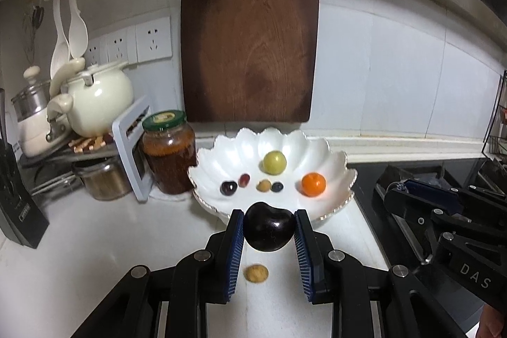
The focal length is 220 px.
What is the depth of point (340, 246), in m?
0.298
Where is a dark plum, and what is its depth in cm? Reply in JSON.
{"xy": [269, 231], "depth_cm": 10.8}
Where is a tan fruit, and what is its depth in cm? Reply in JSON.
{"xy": [255, 273], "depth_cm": 24.0}
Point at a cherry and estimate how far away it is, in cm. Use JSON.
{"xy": [228, 188], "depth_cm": 37.2}
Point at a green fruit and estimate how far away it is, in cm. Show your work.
Position in the image: (274, 162)
Opposite edges: (272, 150), (276, 175)
Apparent size = sqrt((276 - 272)^2 + (175 - 150)^2) = 25 px
Actual size ≈ 4.9 cm
Distance from the camera = focal length * actual size / apparent size = 220 * 4.9 / 25 = 43.1 cm
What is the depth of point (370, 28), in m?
0.376
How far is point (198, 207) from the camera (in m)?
0.364
